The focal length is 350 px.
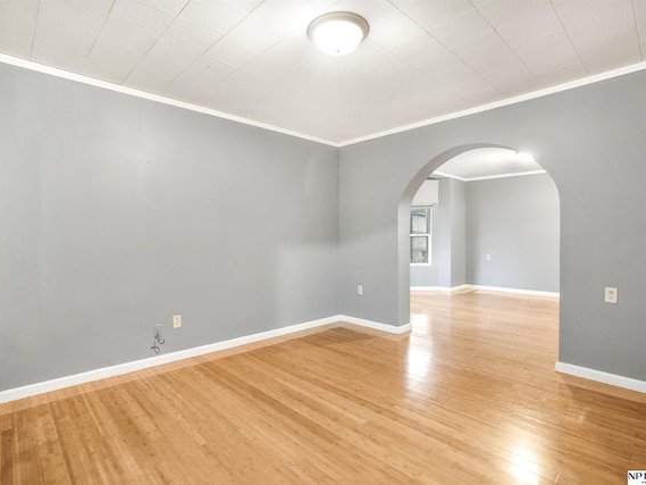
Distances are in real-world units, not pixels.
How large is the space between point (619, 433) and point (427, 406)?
1.13 meters

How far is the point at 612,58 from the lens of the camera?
2635mm

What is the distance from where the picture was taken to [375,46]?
94.3 inches

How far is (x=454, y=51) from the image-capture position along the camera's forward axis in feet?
8.19

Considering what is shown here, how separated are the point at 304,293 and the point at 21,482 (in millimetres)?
3161

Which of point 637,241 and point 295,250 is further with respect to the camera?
point 295,250

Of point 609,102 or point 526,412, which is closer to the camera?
point 526,412

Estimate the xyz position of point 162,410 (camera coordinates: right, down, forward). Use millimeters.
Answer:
(-1133, 1188, 2431)

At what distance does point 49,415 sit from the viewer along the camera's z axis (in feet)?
7.70

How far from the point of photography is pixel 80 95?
9.32ft

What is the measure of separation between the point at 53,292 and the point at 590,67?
4630 mm

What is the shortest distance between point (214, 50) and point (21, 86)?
4.98 feet

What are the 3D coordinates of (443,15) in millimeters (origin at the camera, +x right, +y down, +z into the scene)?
(720, -1361, 2077)

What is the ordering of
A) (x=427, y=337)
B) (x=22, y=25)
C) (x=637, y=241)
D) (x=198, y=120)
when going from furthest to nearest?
(x=427, y=337) → (x=198, y=120) → (x=637, y=241) → (x=22, y=25)

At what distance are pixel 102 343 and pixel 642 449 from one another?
385cm

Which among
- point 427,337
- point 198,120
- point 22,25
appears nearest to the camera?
point 22,25

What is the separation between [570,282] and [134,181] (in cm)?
402

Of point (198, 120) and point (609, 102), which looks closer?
point (609, 102)

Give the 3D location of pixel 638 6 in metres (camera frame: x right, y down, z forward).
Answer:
(1.83, -1.37, 2.02)

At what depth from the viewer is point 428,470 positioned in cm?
181

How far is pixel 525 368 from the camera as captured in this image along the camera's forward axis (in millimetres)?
3222

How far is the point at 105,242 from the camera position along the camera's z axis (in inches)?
117

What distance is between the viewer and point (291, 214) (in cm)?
439
